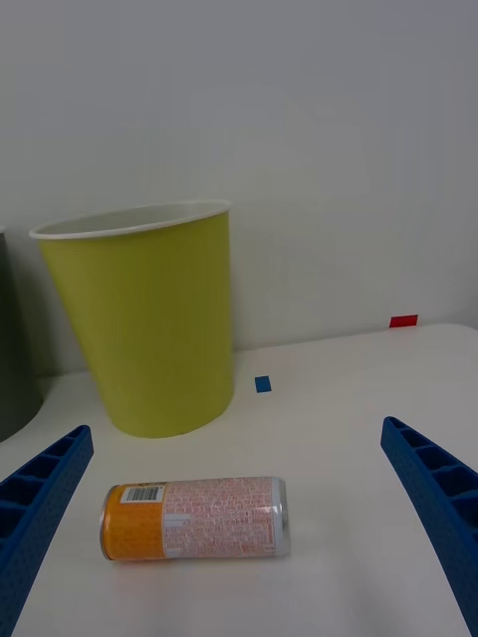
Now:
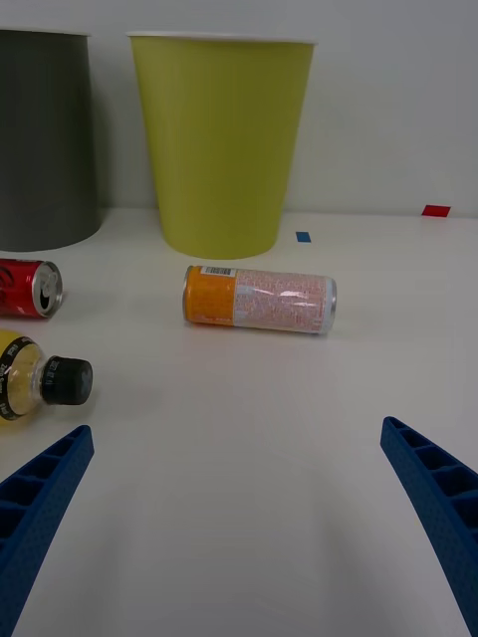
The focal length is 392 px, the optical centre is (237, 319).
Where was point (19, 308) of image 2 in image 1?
out of view
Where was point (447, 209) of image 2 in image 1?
[414, 317]
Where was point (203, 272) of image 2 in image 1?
[124, 499]
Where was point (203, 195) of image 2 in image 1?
[133, 377]
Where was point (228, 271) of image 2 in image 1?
[155, 492]
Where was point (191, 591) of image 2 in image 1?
out of view
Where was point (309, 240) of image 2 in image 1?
[269, 387]
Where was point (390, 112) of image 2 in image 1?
[330, 240]
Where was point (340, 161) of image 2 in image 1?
[289, 292]
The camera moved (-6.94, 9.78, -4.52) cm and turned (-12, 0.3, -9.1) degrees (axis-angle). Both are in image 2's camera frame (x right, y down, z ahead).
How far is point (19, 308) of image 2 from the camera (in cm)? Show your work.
Match in image 1: out of view, so can't triangulate
Depth by eye ~ 34.8 cm
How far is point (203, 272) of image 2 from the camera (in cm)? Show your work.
Match in image 1: (124, 499)
Lens distortion: small
Corrected for the turn = (124, 499) rotated by (12, -0.3, 9.1) degrees = (110, 389)
Disparity in y = 389 - 272 = 117 px
Pixels from centre = 389 - 319 = 70 px
Depth = (focal length * move down - pixels from centre * move ahead) / disparity = (392 * 9.78 - 70 * (-4.52)) / 117 = (3833.76 - (-316.4)) / 117 = 4150.16 / 117 = 35.5 cm
